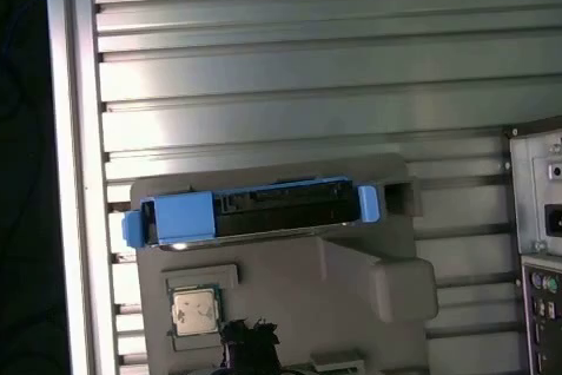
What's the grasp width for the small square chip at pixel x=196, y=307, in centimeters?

It's about 3.4 centimeters across.

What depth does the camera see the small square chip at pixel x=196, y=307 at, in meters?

Approximately 0.344 meters.

